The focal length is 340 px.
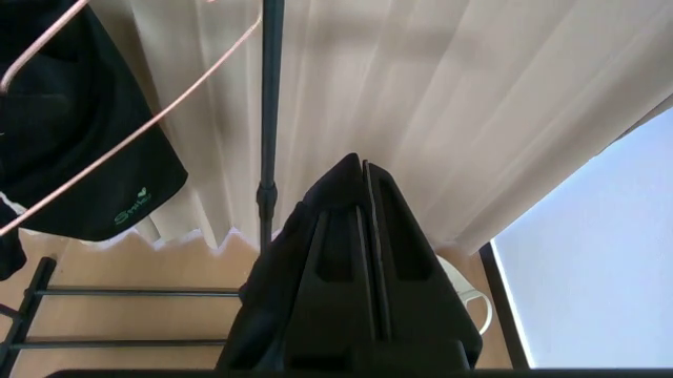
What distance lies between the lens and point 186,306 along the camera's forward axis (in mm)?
1205

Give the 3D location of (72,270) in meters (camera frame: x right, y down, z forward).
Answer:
(-0.937, 0.281, 1.193)

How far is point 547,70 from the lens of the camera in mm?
733

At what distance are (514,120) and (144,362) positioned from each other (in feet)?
4.310

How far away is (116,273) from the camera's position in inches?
48.02

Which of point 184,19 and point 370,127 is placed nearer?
point 184,19

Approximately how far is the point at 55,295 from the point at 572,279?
5.589ft

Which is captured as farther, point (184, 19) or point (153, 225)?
point (153, 225)

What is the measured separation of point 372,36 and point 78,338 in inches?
49.88

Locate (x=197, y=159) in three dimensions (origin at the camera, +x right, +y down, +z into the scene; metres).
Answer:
(-0.379, -0.089, 0.931)

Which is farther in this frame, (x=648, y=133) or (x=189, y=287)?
(x=189, y=287)

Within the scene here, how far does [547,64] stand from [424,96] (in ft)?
0.859

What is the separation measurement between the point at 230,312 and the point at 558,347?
1105 mm

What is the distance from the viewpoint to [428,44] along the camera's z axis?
667 millimetres

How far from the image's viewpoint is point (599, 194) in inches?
39.20

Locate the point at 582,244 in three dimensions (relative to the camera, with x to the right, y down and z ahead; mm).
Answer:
(763, 163, 1039)

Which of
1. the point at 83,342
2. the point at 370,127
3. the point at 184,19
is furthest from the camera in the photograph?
the point at 83,342

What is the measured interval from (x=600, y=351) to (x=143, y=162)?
1.261 metres

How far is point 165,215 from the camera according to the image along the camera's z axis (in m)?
1.169

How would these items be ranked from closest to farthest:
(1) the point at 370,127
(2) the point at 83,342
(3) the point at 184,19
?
(3) the point at 184,19 < (1) the point at 370,127 < (2) the point at 83,342

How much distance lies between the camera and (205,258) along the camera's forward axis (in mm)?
1317

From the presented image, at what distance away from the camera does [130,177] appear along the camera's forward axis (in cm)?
62.5

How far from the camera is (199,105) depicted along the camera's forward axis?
79.8 centimetres
